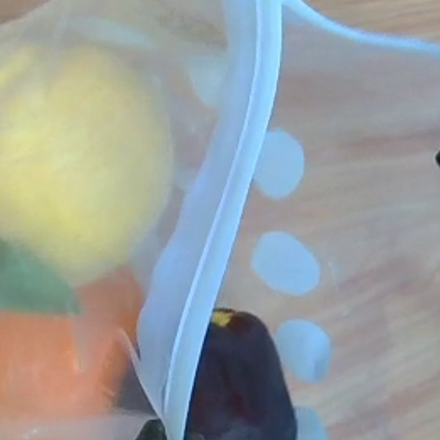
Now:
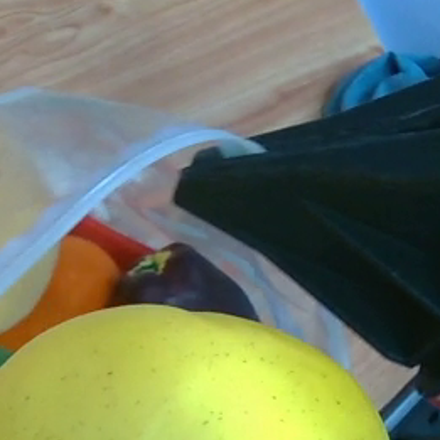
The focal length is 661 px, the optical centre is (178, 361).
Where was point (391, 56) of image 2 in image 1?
out of view
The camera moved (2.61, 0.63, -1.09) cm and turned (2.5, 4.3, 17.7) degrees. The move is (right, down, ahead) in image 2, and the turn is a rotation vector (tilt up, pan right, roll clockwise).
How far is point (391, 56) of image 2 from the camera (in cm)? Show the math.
Match in image 1: out of view, so can't triangulate
Estimated depth ≈ 54.4 cm
